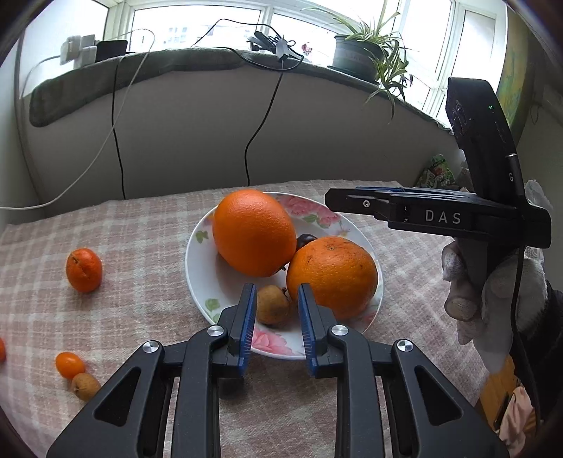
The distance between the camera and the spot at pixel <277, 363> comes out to 5.7 in.
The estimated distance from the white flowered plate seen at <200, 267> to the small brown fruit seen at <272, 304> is 2.5 in.
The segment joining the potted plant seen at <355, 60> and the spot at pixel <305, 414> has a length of 25.0 in.
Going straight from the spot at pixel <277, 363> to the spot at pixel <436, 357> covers 6.8 in.
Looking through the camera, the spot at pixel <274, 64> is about 11.3 in away.
